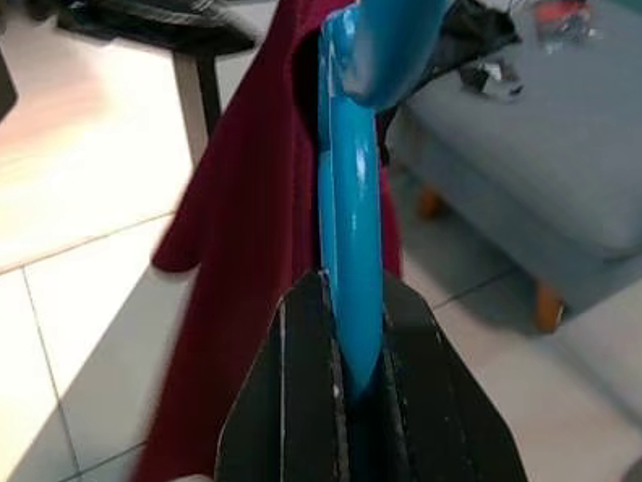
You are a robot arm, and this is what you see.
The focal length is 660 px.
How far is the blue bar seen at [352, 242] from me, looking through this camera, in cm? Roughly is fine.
8cm
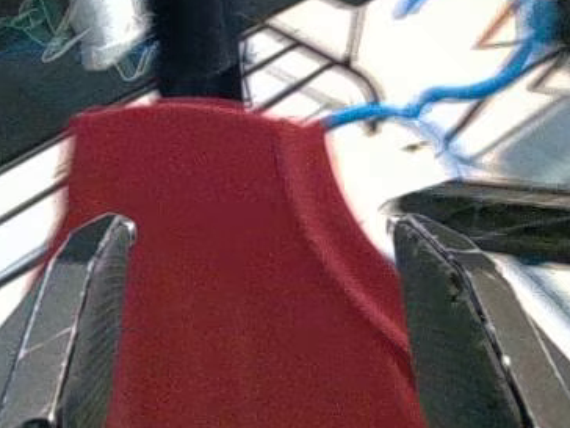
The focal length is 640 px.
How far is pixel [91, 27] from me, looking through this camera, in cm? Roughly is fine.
65cm
